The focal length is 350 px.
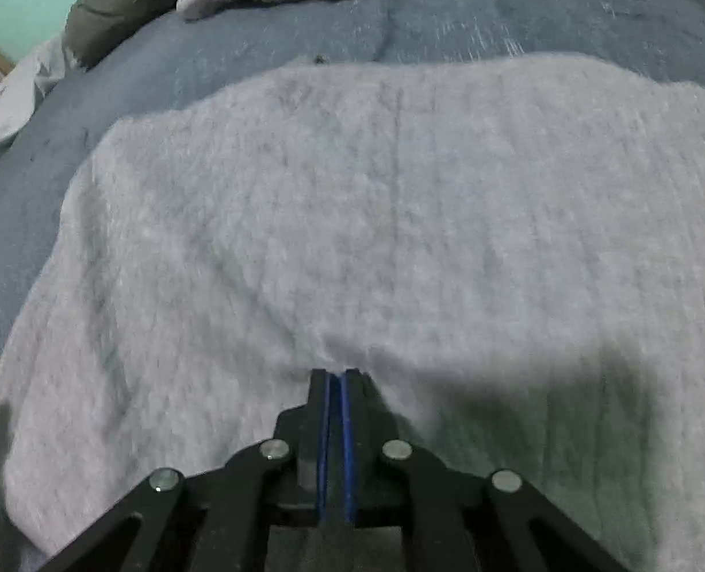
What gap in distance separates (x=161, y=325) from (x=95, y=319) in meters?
0.045

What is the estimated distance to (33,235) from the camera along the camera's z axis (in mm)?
283

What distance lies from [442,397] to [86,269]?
18.5 cm

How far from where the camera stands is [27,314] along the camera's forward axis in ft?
0.497

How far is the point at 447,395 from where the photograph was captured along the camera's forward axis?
0.101m

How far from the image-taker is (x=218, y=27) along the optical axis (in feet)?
1.254

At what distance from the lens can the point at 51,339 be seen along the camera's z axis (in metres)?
0.140

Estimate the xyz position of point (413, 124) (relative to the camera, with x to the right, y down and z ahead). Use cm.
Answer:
(2.9, -7.6, 15.5)

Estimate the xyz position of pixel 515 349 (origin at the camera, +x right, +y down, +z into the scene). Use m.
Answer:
(0.050, 0.019, 0.100)

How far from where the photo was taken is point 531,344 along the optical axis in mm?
99

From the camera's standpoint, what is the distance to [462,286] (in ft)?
0.378

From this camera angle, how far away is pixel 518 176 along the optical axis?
0.128m

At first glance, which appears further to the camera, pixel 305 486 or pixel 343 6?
pixel 343 6

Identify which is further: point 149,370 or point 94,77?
point 94,77

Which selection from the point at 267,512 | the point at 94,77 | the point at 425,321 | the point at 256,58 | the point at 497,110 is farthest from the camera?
the point at 94,77

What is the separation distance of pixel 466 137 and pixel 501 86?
0.168ft

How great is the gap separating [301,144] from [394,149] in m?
0.046

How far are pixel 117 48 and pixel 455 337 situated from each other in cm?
100.4

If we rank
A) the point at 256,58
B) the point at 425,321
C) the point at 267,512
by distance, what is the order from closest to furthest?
1. the point at 267,512
2. the point at 425,321
3. the point at 256,58

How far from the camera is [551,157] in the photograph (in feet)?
0.410

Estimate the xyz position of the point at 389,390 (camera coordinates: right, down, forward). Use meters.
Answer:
(0.012, 0.032, 0.107)

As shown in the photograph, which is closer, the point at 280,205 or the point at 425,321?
the point at 425,321

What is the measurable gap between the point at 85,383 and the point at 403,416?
139mm
